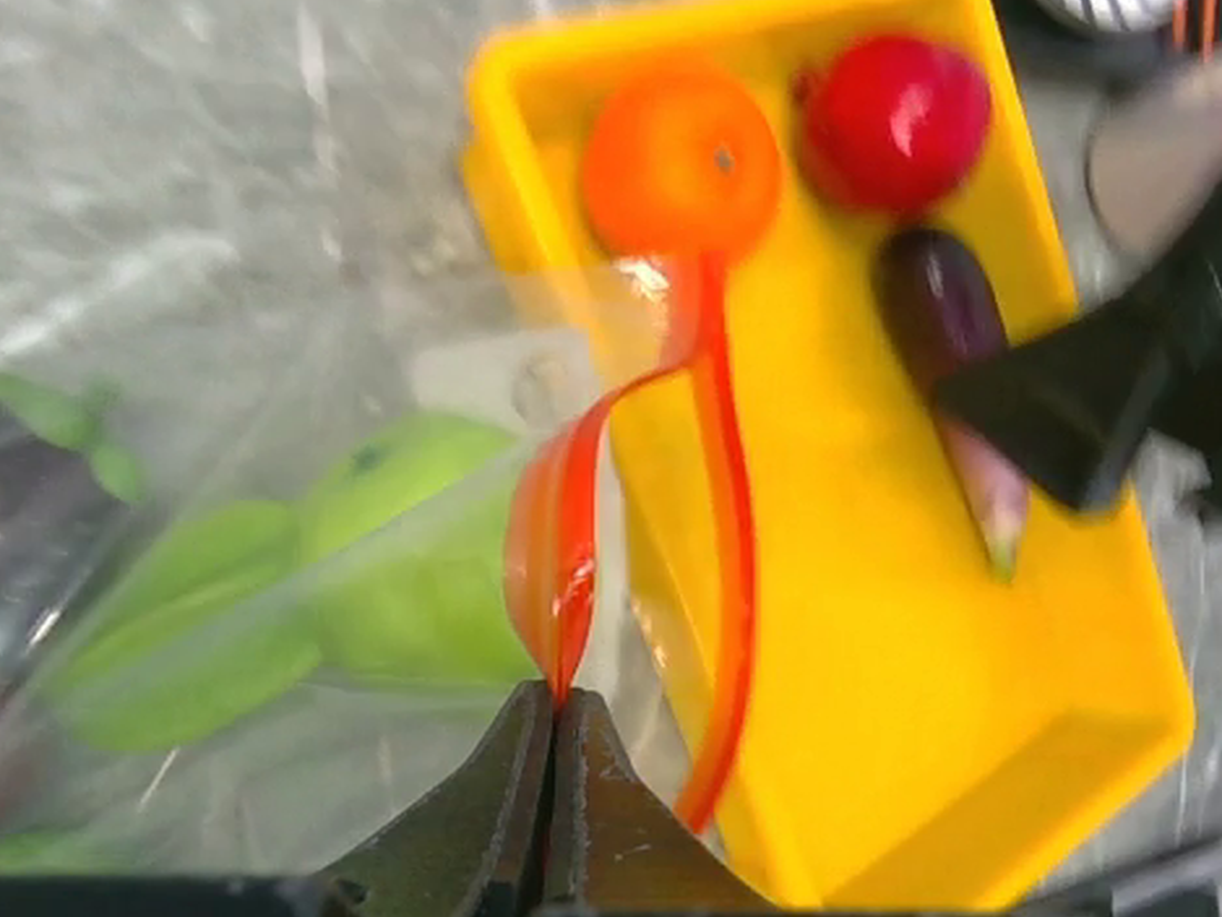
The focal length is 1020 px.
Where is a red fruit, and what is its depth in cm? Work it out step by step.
Location: (897, 115)
Endpoints: (801, 108), (983, 139)
Span in the image = √((983 − 801)² + (139 − 108)²) = 185 px
Actual span ≈ 7.4 cm
Distance from the camera = focal length × actual span ÷ span in the image = 1020 × 7.4 ÷ 185 = 40.8 cm
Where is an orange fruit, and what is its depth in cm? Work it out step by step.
Location: (681, 165)
Endpoints: (585, 157), (780, 161)
Span in the image = √((780 − 585)² + (161 − 157)²) = 195 px
Actual span ≈ 7.2 cm
Distance from the camera = focal length × actual span ÷ span in the image = 1020 × 7.2 ÷ 195 = 37.7 cm
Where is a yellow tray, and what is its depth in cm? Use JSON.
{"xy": [954, 725], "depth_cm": 49.3}
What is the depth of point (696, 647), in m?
0.364
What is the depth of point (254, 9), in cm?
34.2
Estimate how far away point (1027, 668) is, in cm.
51.9
